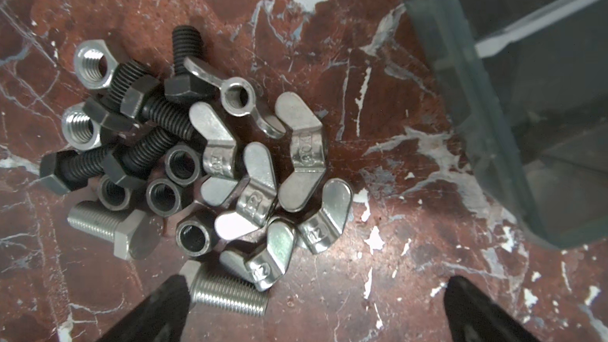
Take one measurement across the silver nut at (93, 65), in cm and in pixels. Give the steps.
True span ~ 2.6 cm
Edge pixels: (81, 83), (110, 42)
Apparent span = sqrt((110 - 81)**2 + (83 - 42)**2) = 50 px
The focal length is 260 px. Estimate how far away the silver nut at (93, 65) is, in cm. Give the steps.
Depth = focal length * true span / apparent span = 260 * 2.6 / 50 = 13.5 cm
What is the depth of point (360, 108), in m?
0.134
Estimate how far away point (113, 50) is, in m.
0.139
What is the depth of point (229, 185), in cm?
14.1
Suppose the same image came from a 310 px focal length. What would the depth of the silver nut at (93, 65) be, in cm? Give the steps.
Depth = focal length * true span / apparent span = 310 * 2.6 / 50 = 16.1 cm
